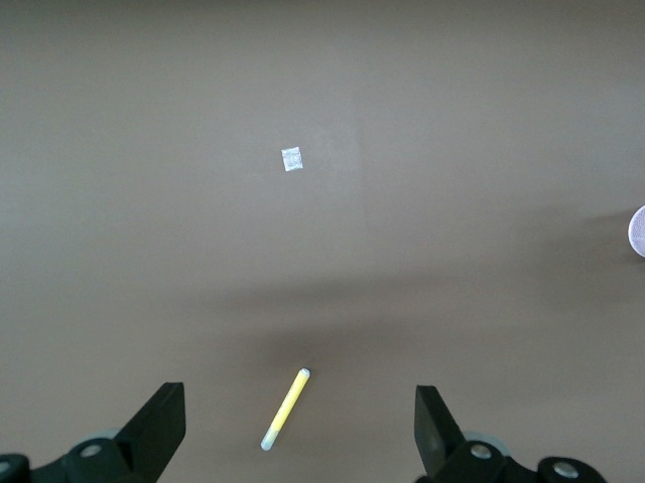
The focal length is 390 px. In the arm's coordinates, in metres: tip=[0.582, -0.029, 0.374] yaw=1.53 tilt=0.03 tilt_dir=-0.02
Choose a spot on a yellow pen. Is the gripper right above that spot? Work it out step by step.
Yellow pen: at (284, 409)
Spot straight below the gripper: (318, 257)
Error right in the image ≈ -0.052 m
Error up in the image ≈ -0.219 m
Image right, in the arm's axes = (cos(yaw), sin(yaw)) = (cos(1.53), sin(1.53)) = (0.041, 0.999)
Image up, in the arm's axes = (-sin(yaw), cos(yaw)) = (-0.999, 0.041)
Move = error right × image right + error up × image up = -0.052 × (0.041, 0.999) + (-0.219) × (-0.999, 0.041) = (0.217, -0.061) m
Goal = tip + move = (0.582, -0.029) + (0.217, -0.061) = (0.799, -0.090) m
Distance to move = √(0.217² + (-0.061)²) = 0.225 m
Lined up (within 0.02 m)? 0.225 ≥ 0.02, so no
